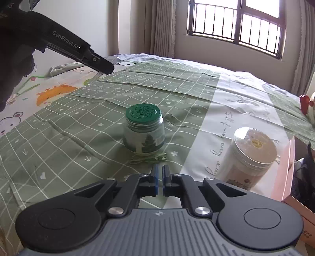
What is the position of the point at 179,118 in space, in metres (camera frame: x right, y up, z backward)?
(0.056, 0.039, -0.396)

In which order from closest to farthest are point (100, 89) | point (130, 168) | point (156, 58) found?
point (130, 168)
point (100, 89)
point (156, 58)

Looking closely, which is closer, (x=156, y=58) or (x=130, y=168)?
(x=130, y=168)

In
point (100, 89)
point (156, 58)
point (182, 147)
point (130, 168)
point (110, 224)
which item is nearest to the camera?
point (110, 224)

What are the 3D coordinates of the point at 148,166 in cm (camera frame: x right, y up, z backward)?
(-2.0, -6.3, -26.5)

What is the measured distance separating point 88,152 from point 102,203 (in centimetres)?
24.5

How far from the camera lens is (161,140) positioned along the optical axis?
0.285m

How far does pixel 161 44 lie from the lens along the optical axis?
187.4 centimetres

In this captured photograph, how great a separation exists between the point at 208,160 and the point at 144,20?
232.1 cm

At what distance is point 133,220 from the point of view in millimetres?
51

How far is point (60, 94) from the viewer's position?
52.5cm

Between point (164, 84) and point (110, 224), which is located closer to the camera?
point (110, 224)

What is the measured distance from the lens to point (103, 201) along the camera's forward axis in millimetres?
66

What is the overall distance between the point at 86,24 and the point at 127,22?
0.570 meters

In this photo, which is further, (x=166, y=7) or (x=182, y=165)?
(x=166, y=7)

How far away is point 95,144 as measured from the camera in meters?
0.296

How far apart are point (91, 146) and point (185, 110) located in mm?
277

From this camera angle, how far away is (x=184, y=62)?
107.8 cm

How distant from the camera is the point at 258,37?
1356 mm

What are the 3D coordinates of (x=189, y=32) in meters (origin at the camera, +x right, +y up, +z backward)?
(0.438, 1.470, -1.762)

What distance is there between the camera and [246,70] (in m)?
1.658

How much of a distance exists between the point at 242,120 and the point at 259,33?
1.938 m
